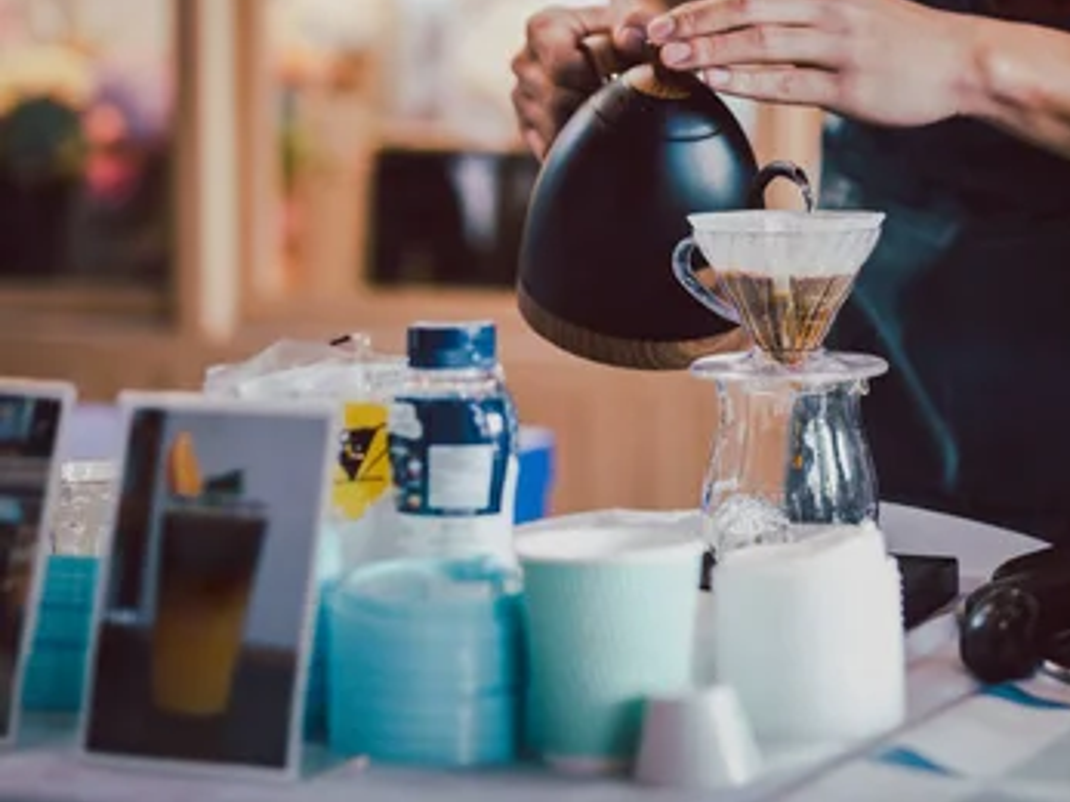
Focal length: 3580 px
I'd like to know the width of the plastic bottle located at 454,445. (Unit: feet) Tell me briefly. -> Roughly 0.2 ft.
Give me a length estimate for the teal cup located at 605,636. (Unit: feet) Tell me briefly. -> It's 0.4 ft long.
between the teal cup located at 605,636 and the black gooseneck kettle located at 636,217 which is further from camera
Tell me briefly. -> The black gooseneck kettle is deeper.
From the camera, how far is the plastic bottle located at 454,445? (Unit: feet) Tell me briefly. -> That's 5.4 ft.
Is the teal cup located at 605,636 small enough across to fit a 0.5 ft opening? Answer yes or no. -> Yes.
